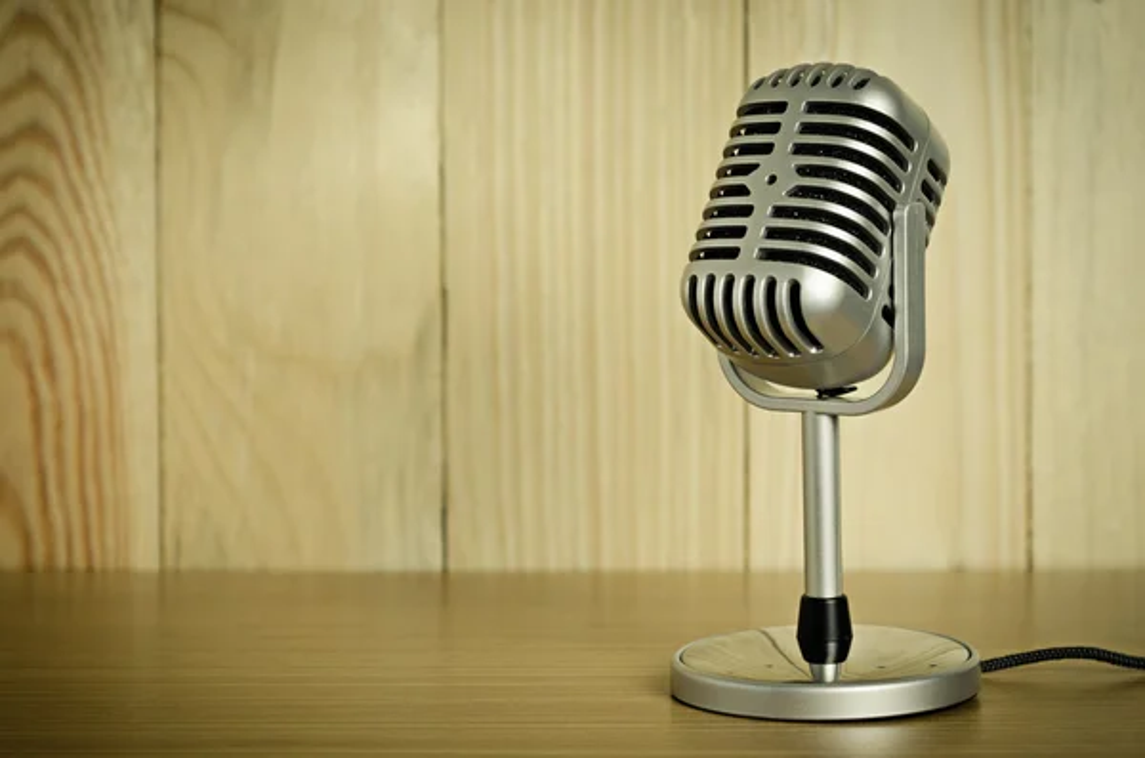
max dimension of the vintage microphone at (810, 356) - 199 mm
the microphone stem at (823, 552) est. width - 12 mm
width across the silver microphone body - 66 mm
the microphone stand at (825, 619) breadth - 91 mm
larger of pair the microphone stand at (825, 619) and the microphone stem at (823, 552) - the microphone stand
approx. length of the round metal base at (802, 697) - 95 mm
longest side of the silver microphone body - 98 mm
